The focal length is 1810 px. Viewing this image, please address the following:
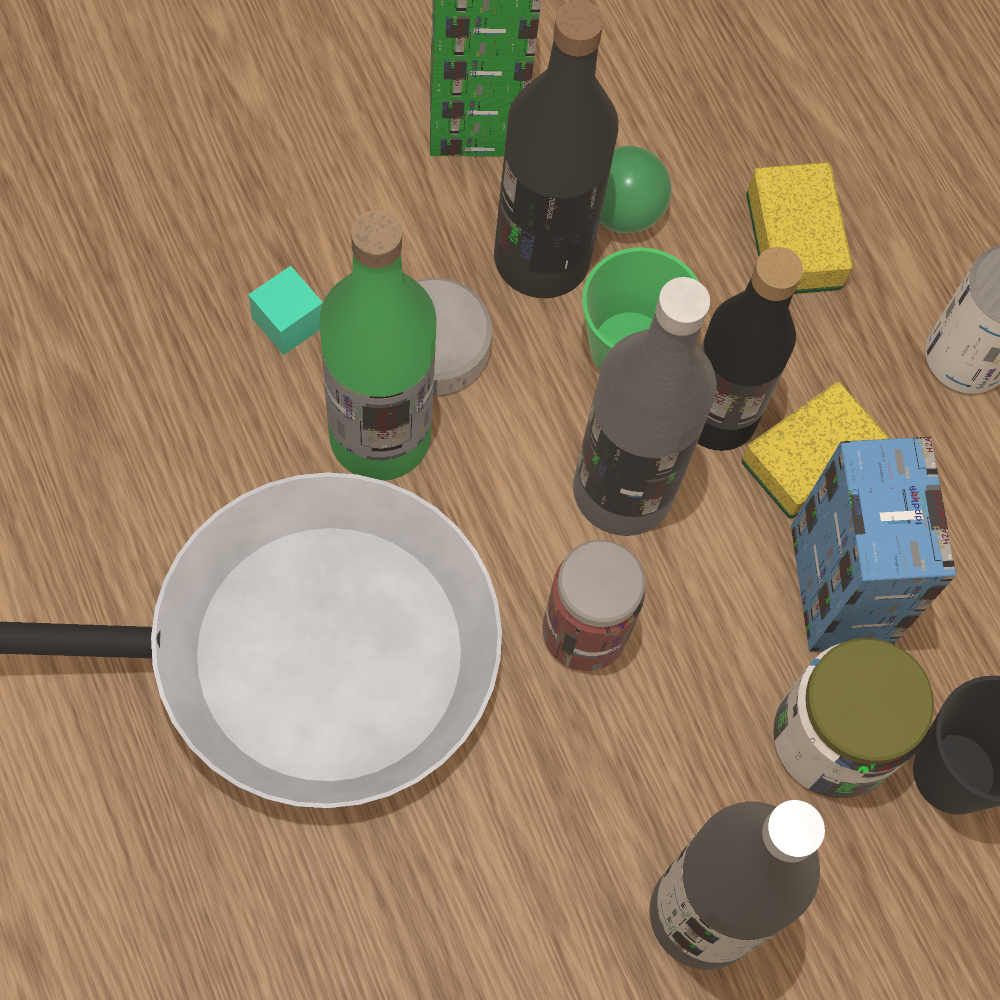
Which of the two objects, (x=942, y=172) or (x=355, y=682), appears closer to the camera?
(x=355, y=682)

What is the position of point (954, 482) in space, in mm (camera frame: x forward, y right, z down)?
(1357, 341, -13)

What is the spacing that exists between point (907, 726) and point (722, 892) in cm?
21.2

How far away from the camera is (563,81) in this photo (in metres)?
1.165

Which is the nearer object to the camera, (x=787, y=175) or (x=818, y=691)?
(x=818, y=691)

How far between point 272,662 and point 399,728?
102 millimetres

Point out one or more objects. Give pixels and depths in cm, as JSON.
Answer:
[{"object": "jar", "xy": [593, 605], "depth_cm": 118.3}, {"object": "bottle", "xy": [738, 882], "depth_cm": 101.9}]

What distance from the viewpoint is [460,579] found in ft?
4.211

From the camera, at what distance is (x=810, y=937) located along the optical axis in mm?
1229

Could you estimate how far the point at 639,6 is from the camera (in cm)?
149.7

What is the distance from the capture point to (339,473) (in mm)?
1284

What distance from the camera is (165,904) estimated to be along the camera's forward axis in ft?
3.981

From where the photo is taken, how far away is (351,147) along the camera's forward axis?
143.3 centimetres

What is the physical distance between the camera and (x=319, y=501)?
1296 millimetres

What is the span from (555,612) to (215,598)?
0.251m

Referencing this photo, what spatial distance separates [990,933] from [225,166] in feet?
2.646

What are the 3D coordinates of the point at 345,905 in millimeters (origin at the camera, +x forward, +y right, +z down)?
(1220, -104, 274)

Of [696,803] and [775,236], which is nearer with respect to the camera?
[696,803]
